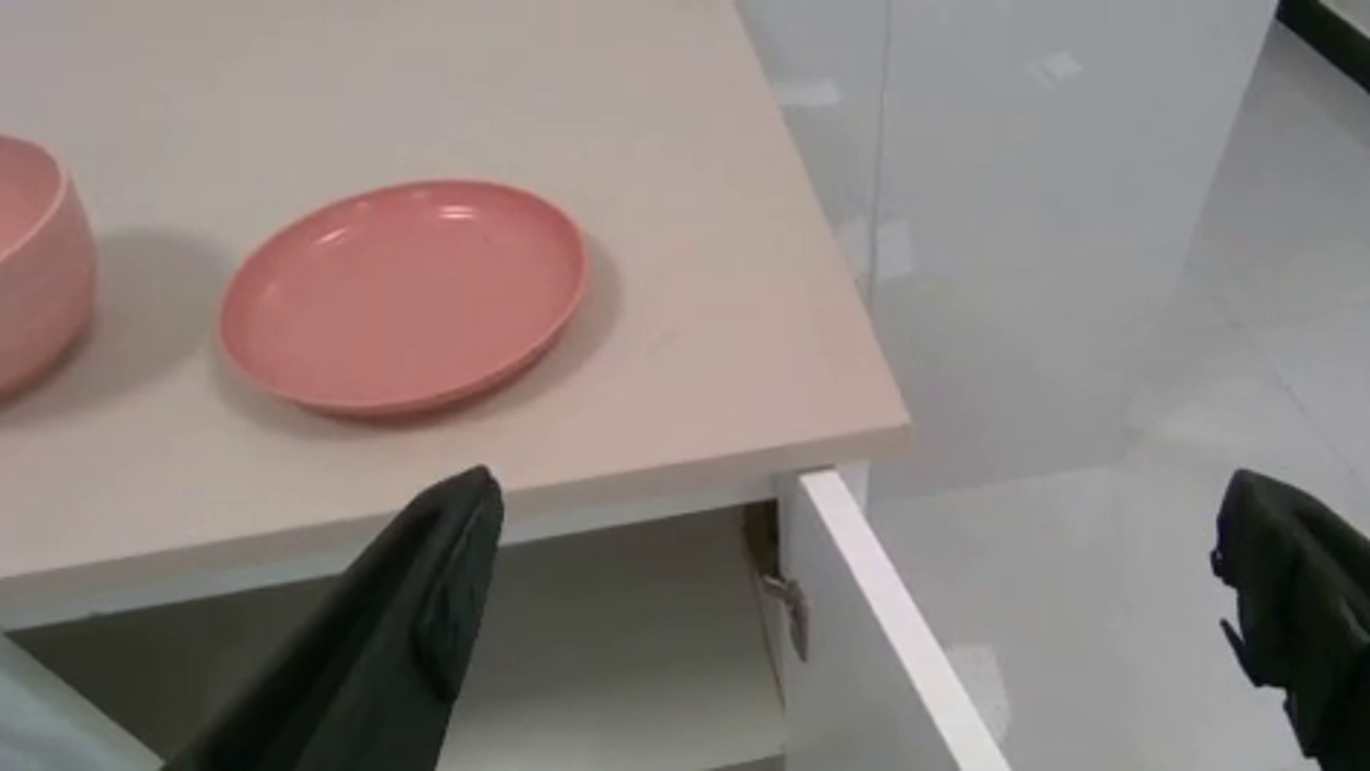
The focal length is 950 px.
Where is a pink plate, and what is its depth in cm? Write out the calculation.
Location: (406, 294)
Endpoints: (227, 298), (580, 298)
Apparent size = 580 - 227 = 353 px
True size ≈ 16.7 cm
Distance from the camera = focal length × true size / apparent size = 950 × 16.7 / 353 = 44.9 cm
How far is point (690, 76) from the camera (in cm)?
59.6
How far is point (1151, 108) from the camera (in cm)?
101.6
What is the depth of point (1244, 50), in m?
0.981
